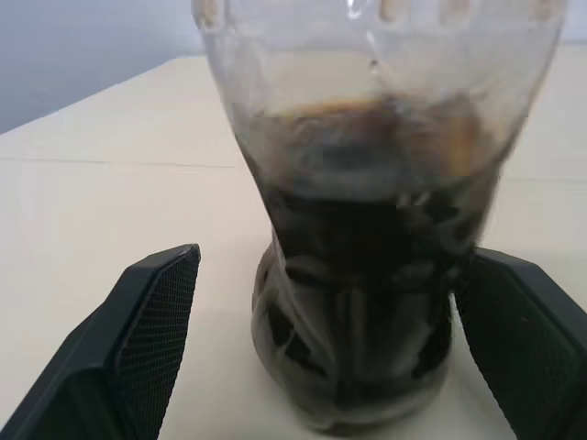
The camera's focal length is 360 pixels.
Of the spot at <532, 289> and the spot at <237, 373>, the camera is closer to the spot at <532, 289>.
The spot at <282, 424> lies at a distance from the spot at <448, 308> of about 5 cm.
Looking through the camera, the spot at <448, 308> is about 8 cm away.
Measured in 3D, the distance from the spot at <286, 268> to the spot at <237, 373> is 4 cm.
The camera is separated from the spot at <329, 353> by 7 cm.
Looking through the camera, the spot at <286, 268> is about 7 cm away.
From the lens, the spot at <161, 401> is about 7 cm away.
